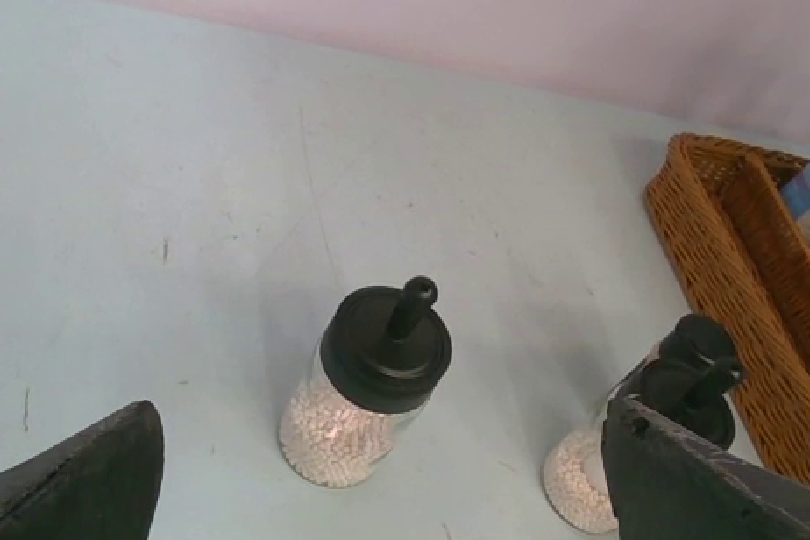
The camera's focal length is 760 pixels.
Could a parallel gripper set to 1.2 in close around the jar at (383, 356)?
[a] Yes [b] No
[b] No
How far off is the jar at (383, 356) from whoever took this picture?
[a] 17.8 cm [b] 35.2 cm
[b] 35.2 cm
